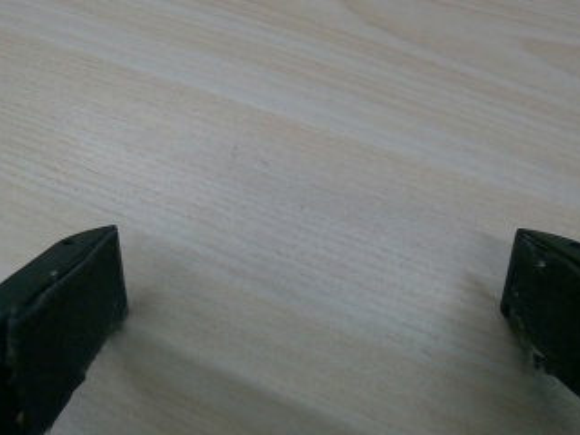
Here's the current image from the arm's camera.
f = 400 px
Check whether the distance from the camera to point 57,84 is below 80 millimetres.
no
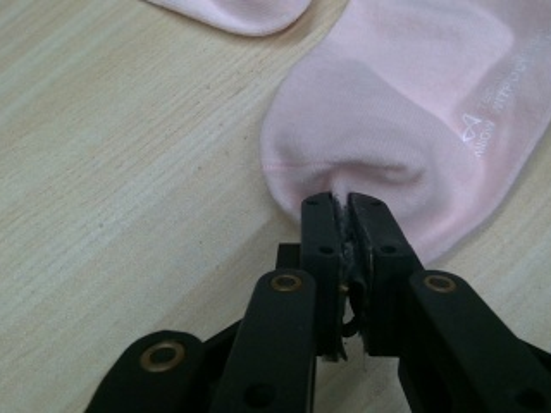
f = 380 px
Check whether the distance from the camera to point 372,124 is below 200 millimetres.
yes
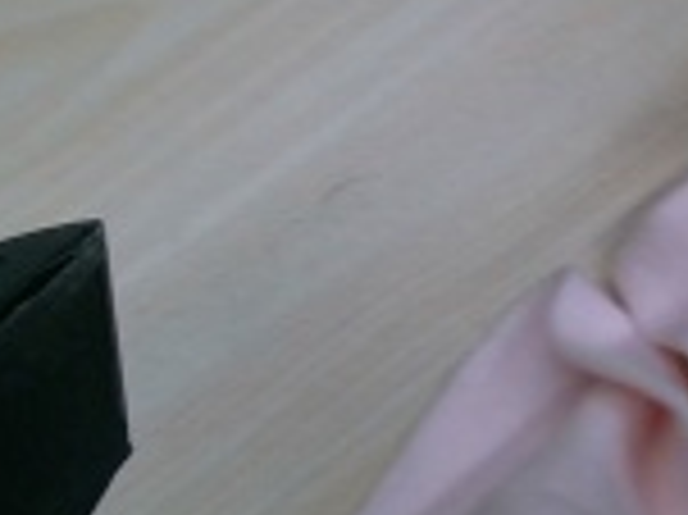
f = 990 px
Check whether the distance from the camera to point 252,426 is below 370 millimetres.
yes
